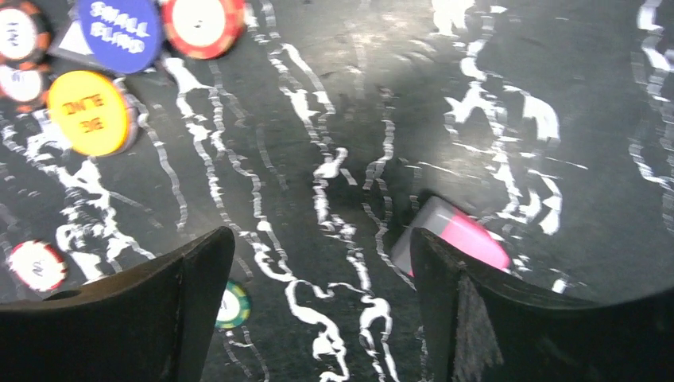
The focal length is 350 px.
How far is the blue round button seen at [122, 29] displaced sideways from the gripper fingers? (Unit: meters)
0.106m left, approximately.

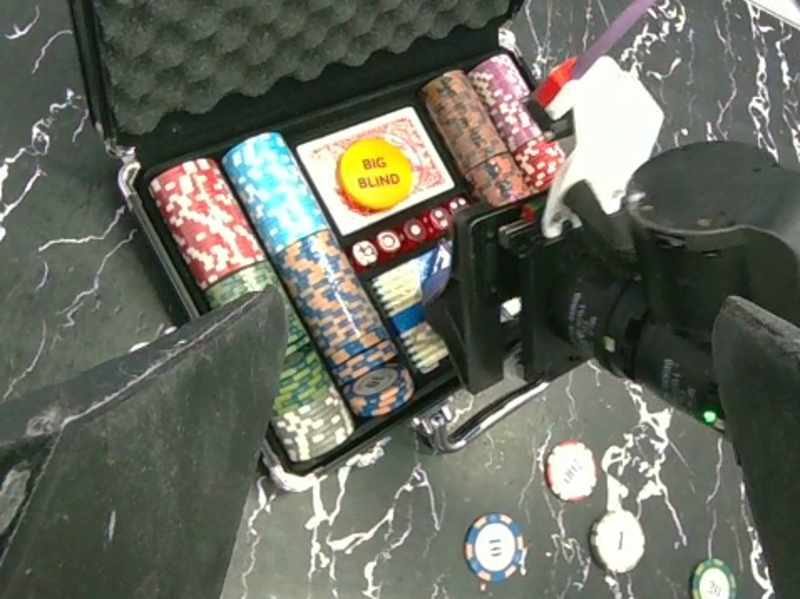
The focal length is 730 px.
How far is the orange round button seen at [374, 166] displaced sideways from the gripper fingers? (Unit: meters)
0.083m left, approximately.

